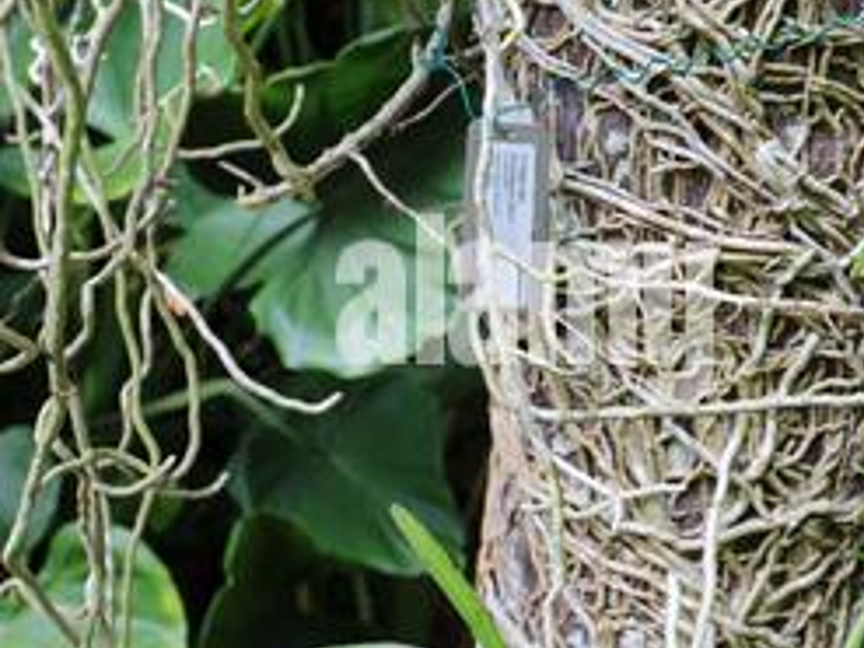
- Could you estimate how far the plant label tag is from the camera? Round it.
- 1.3 m
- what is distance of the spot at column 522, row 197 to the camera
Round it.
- 1.3 m
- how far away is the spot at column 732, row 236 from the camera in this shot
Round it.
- 1.3 m
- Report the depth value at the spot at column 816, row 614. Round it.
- 1.4 m
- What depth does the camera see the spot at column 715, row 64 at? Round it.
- 1.3 m
